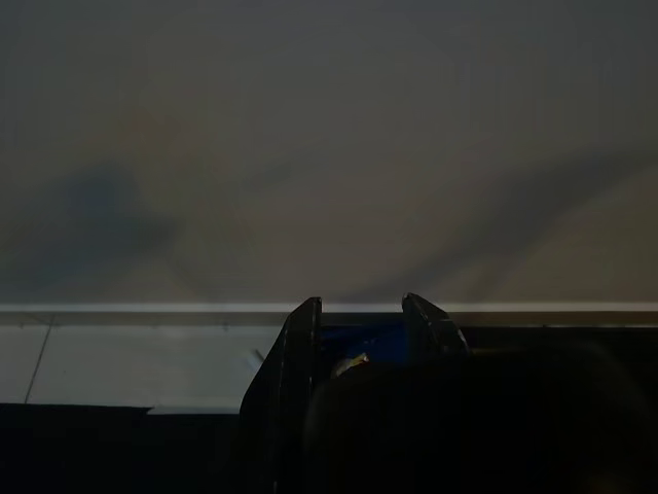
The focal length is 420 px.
Say how far pixel [396, 377] is from pixel [613, 399]. Report lengths in mm. Answer in JSON.
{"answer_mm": 36}
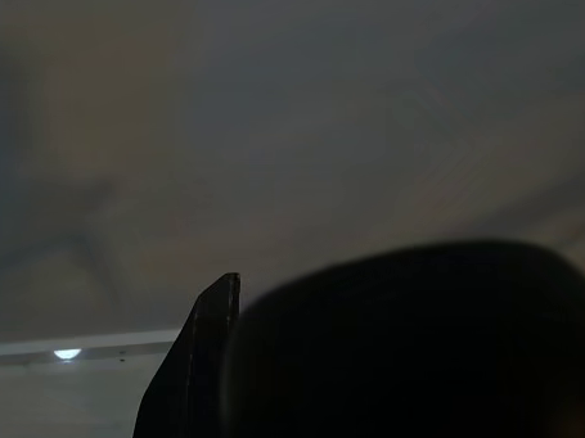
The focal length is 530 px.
Say how far pixel [175, 405] is from pixel [21, 68]. Report lengths in mm. Answer in JSON.
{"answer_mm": 200}
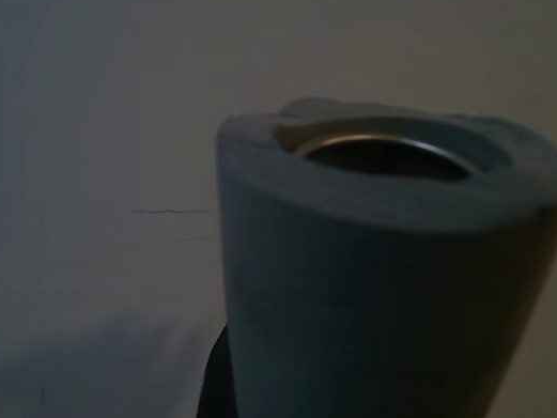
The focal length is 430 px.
Say how far pixel [262, 339] is from pixel [81, 401]. Report lengths in mm. Answer in JSON.
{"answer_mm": 230}
